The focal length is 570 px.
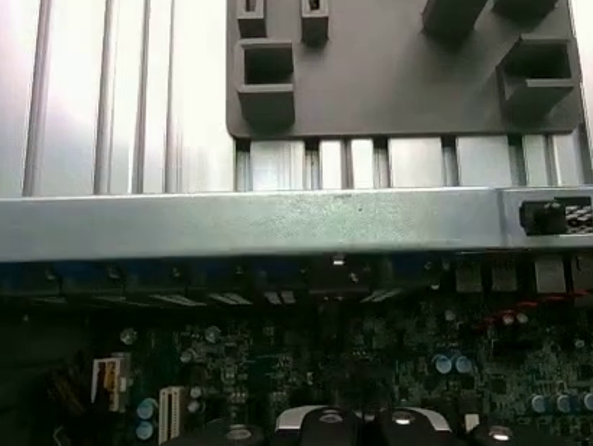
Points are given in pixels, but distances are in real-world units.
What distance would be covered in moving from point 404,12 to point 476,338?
19.6cm

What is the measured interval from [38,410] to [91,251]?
0.390 feet

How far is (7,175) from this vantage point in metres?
0.326

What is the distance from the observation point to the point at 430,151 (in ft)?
1.074

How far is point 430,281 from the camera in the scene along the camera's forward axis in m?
0.187

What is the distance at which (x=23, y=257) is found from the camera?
145 mm

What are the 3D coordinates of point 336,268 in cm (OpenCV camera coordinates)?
(1.3, 1.4, 18.3)

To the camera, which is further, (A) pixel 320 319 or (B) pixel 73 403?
(A) pixel 320 319

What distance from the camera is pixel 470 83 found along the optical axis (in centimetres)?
33.1

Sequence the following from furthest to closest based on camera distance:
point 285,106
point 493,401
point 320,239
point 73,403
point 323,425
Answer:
point 285,106
point 493,401
point 73,403
point 320,239
point 323,425

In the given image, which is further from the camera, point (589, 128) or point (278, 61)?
point (589, 128)

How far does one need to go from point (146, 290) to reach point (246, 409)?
120 mm

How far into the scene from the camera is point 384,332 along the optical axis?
0.945ft

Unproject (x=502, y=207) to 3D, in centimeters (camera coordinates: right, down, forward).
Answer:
(5.4, -0.4, 14.7)

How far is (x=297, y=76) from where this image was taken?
0.333 m

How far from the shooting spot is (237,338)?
0.289m

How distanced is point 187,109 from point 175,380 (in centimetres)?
15.2

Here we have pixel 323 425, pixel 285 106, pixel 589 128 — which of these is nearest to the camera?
pixel 323 425

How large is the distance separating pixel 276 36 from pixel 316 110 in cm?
5.2

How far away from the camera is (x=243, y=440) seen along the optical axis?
10.3cm

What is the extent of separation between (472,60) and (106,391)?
0.874 ft

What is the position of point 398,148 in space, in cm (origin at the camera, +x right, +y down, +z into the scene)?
(5.9, -4.3, 32.8)

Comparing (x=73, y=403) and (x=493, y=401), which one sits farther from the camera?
(x=493, y=401)
